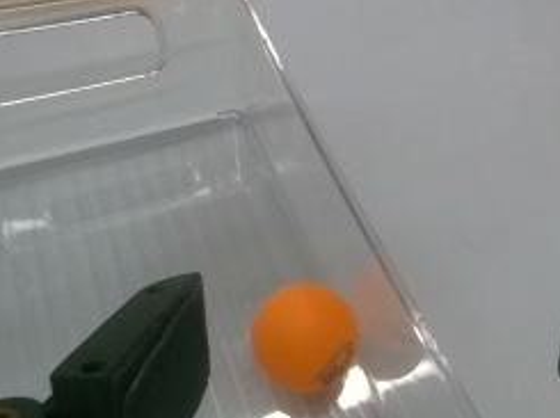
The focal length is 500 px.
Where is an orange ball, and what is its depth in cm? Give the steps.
Position in the image: (305, 336)
Endpoints: (305, 284), (305, 394)
Span in the image = 394 - 284 = 110 px
Physical span: about 4.0 cm
Distance = focal length * physical span / span in the image = 500 * 4.0 / 110 = 18.2 cm
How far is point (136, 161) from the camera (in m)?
0.249
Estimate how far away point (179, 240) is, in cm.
23.0
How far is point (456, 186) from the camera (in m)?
0.260
